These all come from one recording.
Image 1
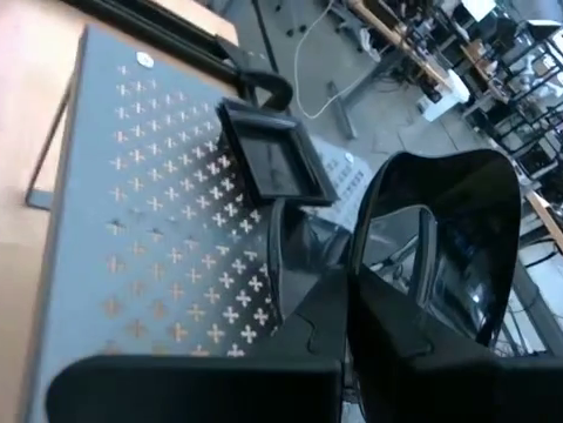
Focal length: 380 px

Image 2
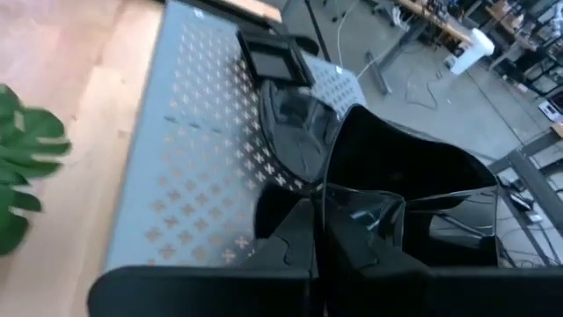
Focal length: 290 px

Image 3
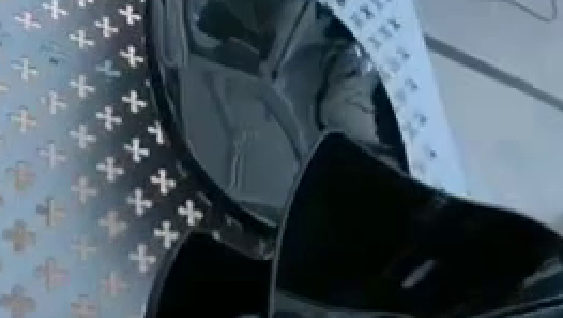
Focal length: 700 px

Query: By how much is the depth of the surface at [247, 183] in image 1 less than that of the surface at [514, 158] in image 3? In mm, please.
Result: 2336 millimetres
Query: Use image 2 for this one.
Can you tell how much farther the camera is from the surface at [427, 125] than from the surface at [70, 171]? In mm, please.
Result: 2410 millimetres
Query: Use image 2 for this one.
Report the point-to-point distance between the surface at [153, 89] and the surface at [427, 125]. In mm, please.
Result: 2911 millimetres
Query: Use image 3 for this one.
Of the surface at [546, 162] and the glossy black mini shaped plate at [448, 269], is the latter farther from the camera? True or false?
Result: False
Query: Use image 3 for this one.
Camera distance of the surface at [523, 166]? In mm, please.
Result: 2532 millimetres
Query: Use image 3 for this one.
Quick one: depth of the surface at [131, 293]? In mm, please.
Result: 164 millimetres
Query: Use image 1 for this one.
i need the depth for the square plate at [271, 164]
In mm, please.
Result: 215 millimetres
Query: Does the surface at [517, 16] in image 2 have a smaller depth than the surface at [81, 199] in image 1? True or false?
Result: False
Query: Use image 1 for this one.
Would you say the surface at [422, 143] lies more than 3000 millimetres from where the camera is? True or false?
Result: True
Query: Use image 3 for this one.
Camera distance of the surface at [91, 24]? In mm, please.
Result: 198 millimetres
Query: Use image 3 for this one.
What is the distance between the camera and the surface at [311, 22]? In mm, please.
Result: 215 millimetres
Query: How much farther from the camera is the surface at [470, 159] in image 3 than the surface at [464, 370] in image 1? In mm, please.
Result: 2290 millimetres
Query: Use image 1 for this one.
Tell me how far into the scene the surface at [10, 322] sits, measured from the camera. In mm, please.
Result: 249 millimetres
